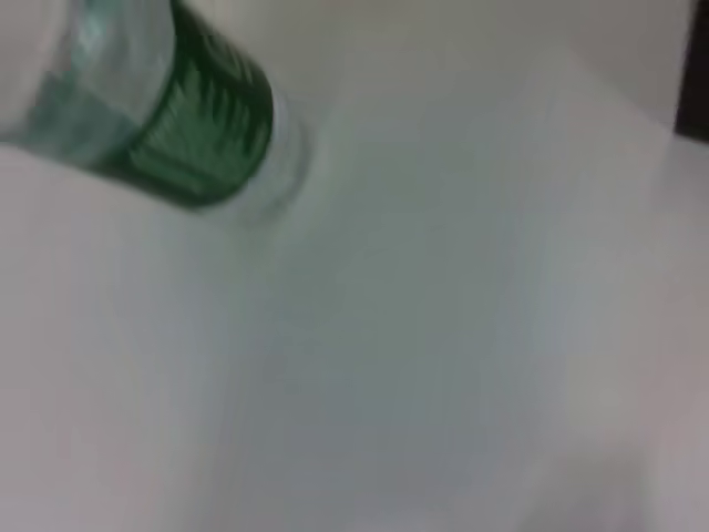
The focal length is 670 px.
farther from camera: the bottle @ <187, 112> than point <315, 123>? (yes/no)
=> No.
How far into the scene is point <587, 473>, counting from the camera?
=> Point <587, 473> appears at a camera distance of 20.3 centimetres.
Compute the depth of point <201, 58> in camera coordinates.
=> The distance between the lens and point <201, 58> is 19.5 centimetres.
Depth-wise, point <470, 377> or point <295, 45>: which comes first?
=> Of point <470, 377> and point <295, 45>, the one in front from the camera's view is point <470, 377>.
i need the depth for point <368, 195>
=> The distance between the lens and point <368, 195> is 24.6 centimetres.
What's the depth to point <192, 461>?
=> The picture puts point <192, 461> at a depth of 25.9 centimetres.
